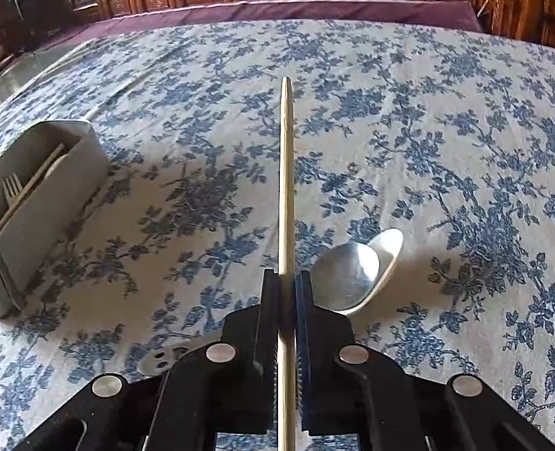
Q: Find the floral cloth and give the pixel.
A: <465, 148>
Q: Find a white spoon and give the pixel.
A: <391, 252>
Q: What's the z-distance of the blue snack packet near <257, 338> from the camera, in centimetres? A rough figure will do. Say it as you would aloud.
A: Not in this picture.
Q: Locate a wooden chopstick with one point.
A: <286, 172>
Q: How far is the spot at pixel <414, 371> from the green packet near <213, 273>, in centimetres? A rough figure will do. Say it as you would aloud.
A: No green packet in this image.
